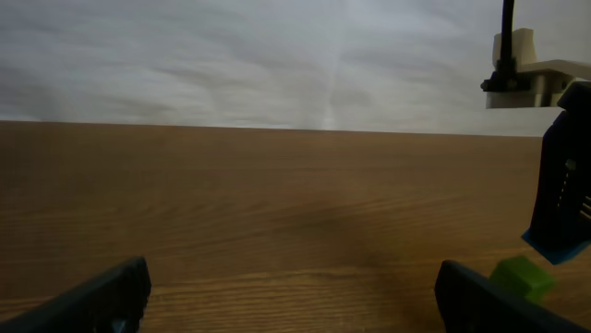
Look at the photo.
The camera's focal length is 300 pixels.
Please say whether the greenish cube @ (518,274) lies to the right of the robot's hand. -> Yes
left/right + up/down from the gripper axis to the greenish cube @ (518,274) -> Right: 18.4 cm; down: 11.1 cm
